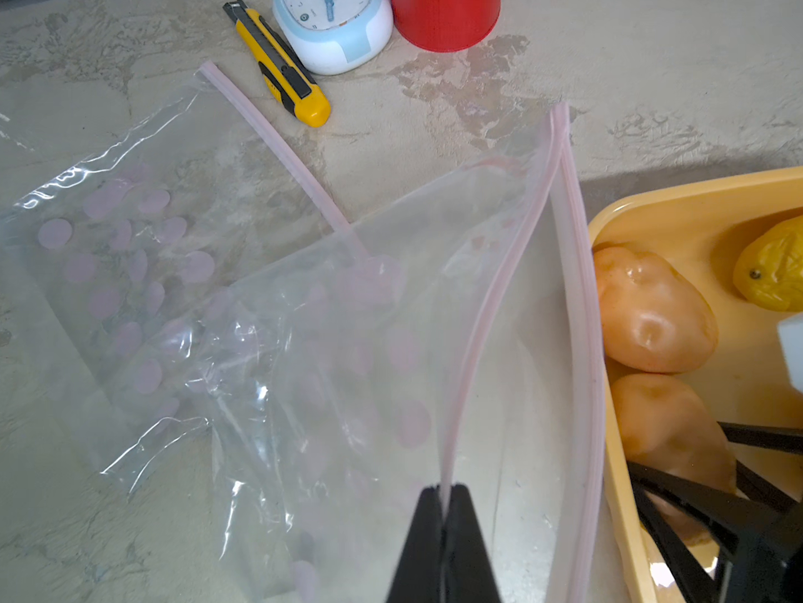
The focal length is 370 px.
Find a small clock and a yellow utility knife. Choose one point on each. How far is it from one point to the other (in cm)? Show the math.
Small clock: at (330, 8), depth ≈ 33.0 cm
Yellow utility knife: at (289, 80), depth ≈ 33.0 cm
Offset in the image plane ≈ 7.0 cm
Depth offset = 33.0 − 33.0 = 0.0 cm
Distance = √(offset in the image plane² + depth offset²) = √(7.0² + 0.0²) = 7.0 cm
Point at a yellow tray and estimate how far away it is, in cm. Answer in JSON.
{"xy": [697, 224], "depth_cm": 27.3}
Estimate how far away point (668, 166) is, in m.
0.316
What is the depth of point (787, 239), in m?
0.247
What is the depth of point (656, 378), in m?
0.232
